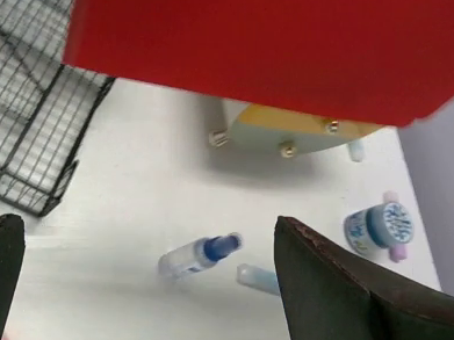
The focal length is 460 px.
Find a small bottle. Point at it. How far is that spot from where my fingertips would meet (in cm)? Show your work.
Where the fingertips would meet: pixel (146, 226), depth ≈ 14.9 cm
Small bottle: pixel (201, 254), depth ≈ 45.4 cm
Forward = object depth - fingertip depth = 45.4 - 14.9 = 30.5 cm
Right of the fingertips ≈ 4.3 cm
Down from the fingertips ≈ 6.3 cm
Straight-line distance = √(forward² + right² + down²) = √(30.5² + 4.3² + 6.3²) = 31.4 cm
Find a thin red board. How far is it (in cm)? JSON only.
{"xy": [340, 5], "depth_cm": 23.0}
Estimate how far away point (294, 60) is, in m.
0.259
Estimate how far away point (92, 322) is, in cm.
47.5
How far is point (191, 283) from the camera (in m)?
0.545
